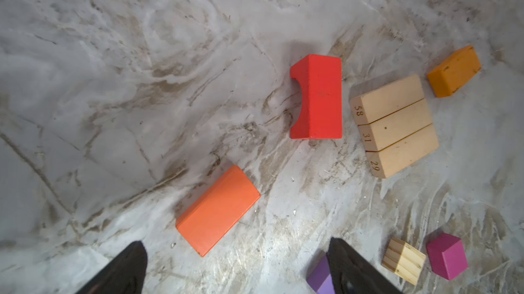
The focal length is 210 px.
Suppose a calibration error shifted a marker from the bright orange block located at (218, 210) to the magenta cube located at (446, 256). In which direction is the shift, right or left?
Right.
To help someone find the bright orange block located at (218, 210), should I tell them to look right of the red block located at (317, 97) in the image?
No.
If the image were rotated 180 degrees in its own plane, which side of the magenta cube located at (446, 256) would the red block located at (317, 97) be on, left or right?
Right.
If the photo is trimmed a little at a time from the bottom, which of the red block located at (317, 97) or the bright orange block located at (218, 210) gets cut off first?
The bright orange block.
